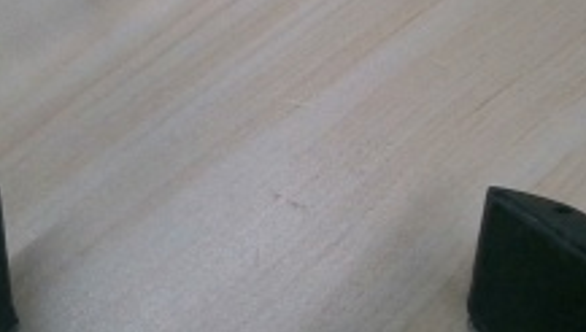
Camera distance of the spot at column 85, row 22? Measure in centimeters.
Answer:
Looks like 13.6 cm.
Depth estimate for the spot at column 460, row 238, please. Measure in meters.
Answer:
Roughly 0.131 m from the viewpoint.
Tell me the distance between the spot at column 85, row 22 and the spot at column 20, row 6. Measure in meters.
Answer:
I'd say 0.017 m.
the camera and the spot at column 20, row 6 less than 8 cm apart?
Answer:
No.
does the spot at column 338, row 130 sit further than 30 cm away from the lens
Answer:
No.
